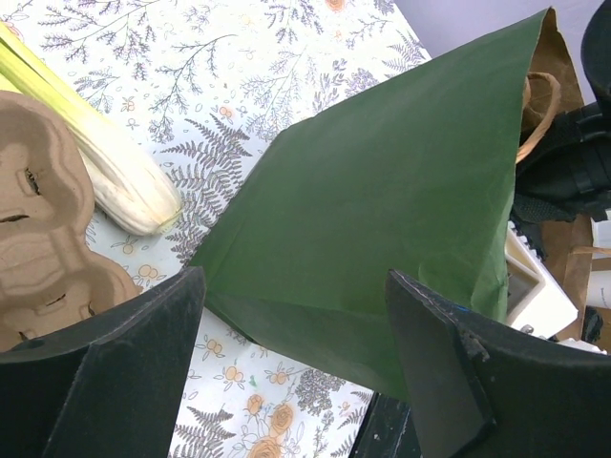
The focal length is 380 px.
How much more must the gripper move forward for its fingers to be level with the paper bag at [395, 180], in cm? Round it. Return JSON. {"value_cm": 7}
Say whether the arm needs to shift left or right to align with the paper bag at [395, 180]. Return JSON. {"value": "right"}
